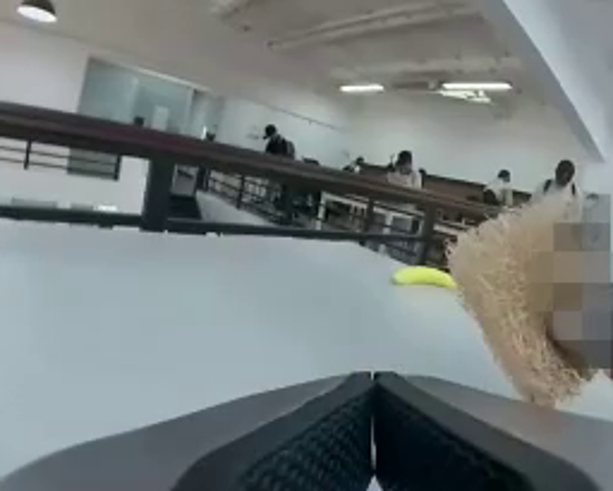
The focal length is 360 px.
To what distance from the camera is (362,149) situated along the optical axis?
634.5cm

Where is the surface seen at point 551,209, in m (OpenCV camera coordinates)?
(0.104, -0.013, 0.132)

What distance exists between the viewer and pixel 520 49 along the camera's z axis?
79.20 inches

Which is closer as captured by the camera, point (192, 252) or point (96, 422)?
point (96, 422)

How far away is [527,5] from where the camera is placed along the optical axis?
68.98 inches

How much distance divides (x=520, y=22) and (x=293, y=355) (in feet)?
7.77

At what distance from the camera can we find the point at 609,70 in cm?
353.7

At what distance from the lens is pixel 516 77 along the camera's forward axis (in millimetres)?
4498

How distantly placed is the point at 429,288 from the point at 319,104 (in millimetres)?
6286

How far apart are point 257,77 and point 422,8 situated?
3563mm

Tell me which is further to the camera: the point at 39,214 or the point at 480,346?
the point at 39,214

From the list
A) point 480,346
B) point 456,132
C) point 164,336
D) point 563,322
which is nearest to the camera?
point 563,322

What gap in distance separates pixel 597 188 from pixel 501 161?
5.039ft

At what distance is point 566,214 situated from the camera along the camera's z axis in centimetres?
12.8

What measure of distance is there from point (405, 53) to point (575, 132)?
320.2 cm

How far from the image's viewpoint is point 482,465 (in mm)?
68

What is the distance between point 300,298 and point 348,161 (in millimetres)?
6090

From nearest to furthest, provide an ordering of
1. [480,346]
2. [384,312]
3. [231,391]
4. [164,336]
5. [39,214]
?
[231,391] → [164,336] → [480,346] → [384,312] → [39,214]

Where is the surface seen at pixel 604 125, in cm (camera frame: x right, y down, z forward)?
(404.9, -156.6, 375.1)

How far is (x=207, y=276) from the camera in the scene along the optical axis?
26.20 inches

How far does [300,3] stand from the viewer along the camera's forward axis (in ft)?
15.93

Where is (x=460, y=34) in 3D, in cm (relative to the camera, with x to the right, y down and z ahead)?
(213.1, -298.4, 427.6)

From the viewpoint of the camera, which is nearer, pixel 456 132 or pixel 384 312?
pixel 384 312
